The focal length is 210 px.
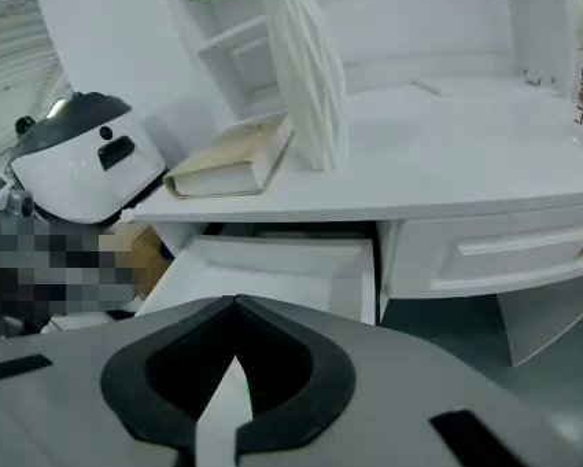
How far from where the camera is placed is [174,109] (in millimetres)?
712

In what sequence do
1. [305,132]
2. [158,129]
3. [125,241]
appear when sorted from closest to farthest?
[305,132] < [125,241] < [158,129]

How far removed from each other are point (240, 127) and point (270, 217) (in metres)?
0.24

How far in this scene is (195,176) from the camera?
25.2 centimetres

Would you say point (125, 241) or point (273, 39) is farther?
point (125, 241)

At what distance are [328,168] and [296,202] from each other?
0.225 ft

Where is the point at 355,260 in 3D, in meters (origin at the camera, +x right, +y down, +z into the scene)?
(0.100, 0.043, 0.333)

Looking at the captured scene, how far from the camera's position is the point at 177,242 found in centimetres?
38.9

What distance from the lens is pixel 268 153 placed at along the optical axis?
0.27 metres

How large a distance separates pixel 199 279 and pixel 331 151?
363 millimetres

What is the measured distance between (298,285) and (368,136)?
27.2 cm

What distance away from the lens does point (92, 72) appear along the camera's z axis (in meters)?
0.57

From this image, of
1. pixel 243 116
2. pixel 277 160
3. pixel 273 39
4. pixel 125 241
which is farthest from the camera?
pixel 243 116

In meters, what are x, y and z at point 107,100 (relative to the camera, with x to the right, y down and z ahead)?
(-0.649, -0.462, 0.458)

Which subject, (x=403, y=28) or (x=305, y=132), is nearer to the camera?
(x=305, y=132)

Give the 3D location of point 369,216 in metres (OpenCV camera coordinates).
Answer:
(0.074, -0.015, 0.199)

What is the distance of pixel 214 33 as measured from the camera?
417 millimetres

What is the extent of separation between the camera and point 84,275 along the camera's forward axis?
111 millimetres

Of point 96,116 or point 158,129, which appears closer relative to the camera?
point 96,116

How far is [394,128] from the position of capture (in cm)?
30.4

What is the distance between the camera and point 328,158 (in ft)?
0.79

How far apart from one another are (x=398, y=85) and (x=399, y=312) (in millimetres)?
631

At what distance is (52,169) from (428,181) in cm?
86.6
